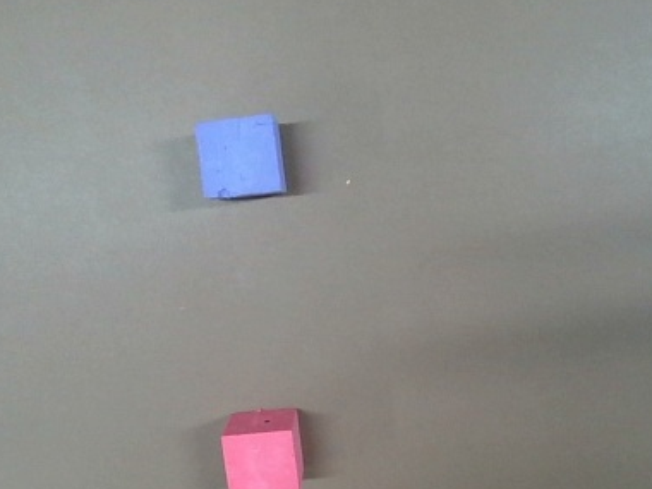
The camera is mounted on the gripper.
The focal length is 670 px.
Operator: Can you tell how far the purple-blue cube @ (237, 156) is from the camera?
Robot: 52.3 cm
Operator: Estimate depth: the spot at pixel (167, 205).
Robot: 58.4 cm
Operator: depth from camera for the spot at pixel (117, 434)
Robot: 59.8 cm
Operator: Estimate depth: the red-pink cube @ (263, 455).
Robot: 53.8 cm
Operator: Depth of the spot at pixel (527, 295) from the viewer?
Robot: 58.4 cm
